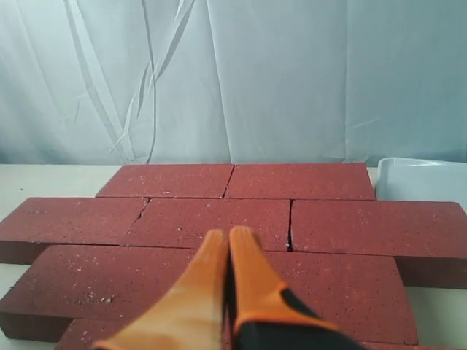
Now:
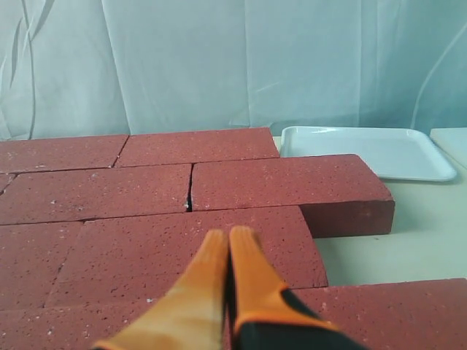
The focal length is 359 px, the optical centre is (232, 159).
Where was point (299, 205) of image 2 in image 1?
[394, 257]
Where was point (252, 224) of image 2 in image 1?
[347, 271]
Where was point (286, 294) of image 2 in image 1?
on the gripper
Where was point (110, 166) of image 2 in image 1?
[221, 197]
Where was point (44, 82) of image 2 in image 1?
[166, 113]
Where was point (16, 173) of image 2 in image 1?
[149, 198]
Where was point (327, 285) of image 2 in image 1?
[417, 344]
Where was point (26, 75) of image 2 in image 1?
[152, 107]
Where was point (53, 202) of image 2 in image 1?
[179, 229]
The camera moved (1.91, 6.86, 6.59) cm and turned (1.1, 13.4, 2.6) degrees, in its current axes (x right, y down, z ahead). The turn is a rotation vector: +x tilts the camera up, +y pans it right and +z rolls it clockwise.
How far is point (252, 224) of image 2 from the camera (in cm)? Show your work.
Match in image 1: (347, 271)
Lens distortion: small
Corrected for the turn = (347, 271) rotated by (-1.1, -13.4, -2.6) degrees = (265, 270)
Disparity in y = 270 - 224 = 46 px
Pixels from centre = 270 - 159 = 111 px
Depth = (focal length × move down - pixels from centre × move ahead) / disparity = (359 × 6.86 - 111 × 6.59) / 46 = (2462.74 - 731.49) / 46 = 1731.25 / 46 = 37.6 cm
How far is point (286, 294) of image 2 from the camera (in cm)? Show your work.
Match in image 1: it moves with the camera, so can't triangulate
Estimated depth ≈ 7.9 cm
